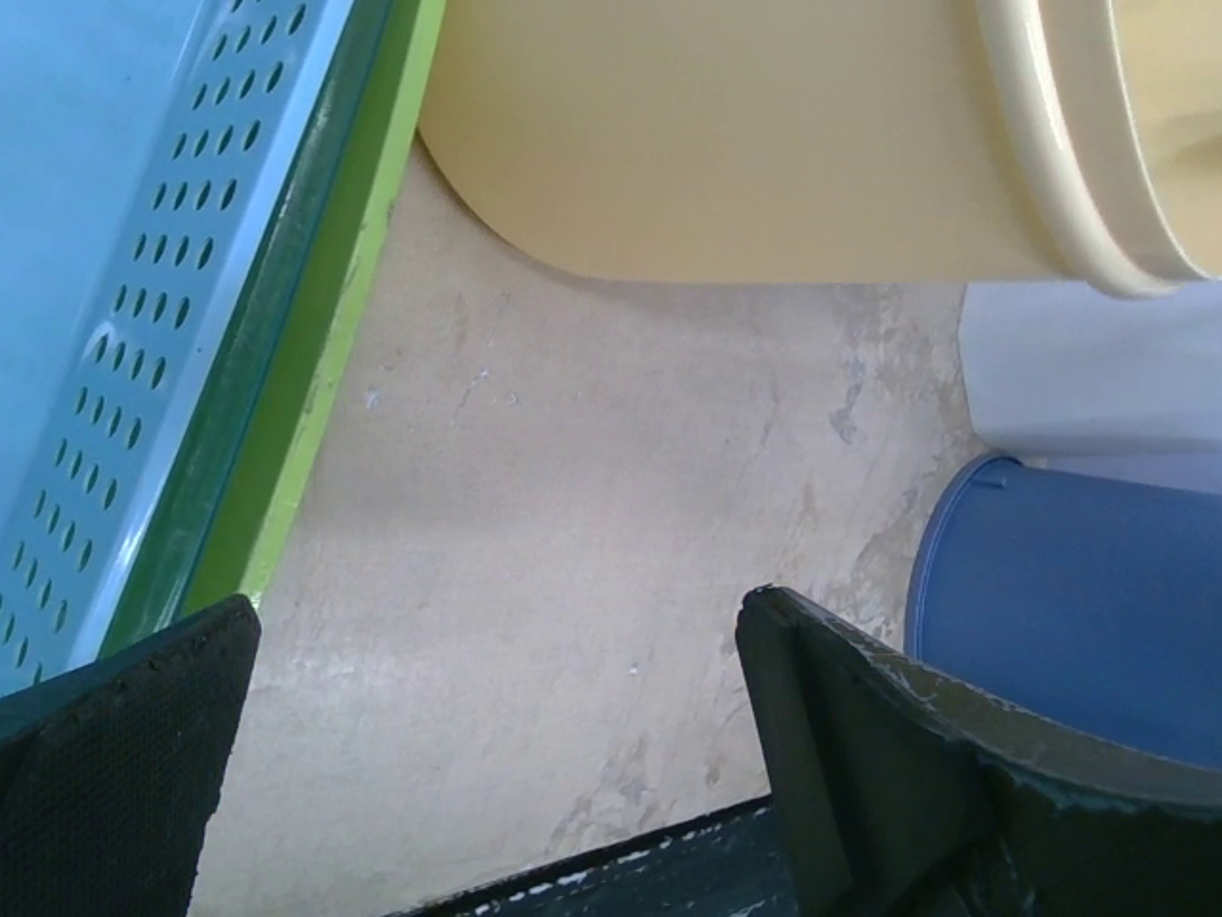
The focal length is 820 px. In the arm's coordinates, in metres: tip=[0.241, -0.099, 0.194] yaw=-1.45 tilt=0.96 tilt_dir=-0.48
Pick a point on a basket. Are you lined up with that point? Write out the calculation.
Basket: pixel (10, 170)
Going straight down, the gripper lands at: (202, 498)
Error right in the picture ≈ -0.058 m
Error up in the picture ≈ 0.098 m
Picture right, in the arm's axes = (cos(yaw), sin(yaw)) = (cos(-1.45), sin(-1.45)) = (0.121, -0.993)
Picture up, in the arm's axes = (-sin(yaw), cos(yaw)) = (0.993, 0.121)
Move = error right * picture right + error up * picture up = -0.058 * (0.121, -0.993) + 0.098 * (0.993, 0.121) = (0.090, 0.069) m
New position = tip + move = (0.241, -0.099) + (0.090, 0.069) = (0.331, -0.030) m
Distance to move = sqrt(0.090^2 + 0.069^2) = 0.113 m
Lined up (within 0.02 m)? 0.113 >= 0.02, so no
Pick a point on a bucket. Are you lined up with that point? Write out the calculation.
Bucket: pixel (701, 142)
Going straight down, the gripper lands at: (202, 498)
Error right in the picture ≈ 0.109 m
Error up in the picture ≈ 0.114 m
Picture right, in the arm's axes = (cos(yaw), sin(yaw)) = (cos(-1.45), sin(-1.45)) = (0.121, -0.993)
Picture up, in the arm's axes = (-sin(yaw), cos(yaw)) = (0.993, 0.121)
Move = error right * picture right + error up * picture up = 0.109 * (0.121, -0.993) + 0.114 * (0.993, 0.121) = (0.126, -0.094) m
New position = tip + move = (0.241, -0.099) + (0.126, -0.094) = (0.367, -0.193) m
Distance to move = sqrt(0.126^2 + (-0.094)^2) = 0.157 m
Lined up (within 0.02 m)? 0.157 >= 0.02, so no
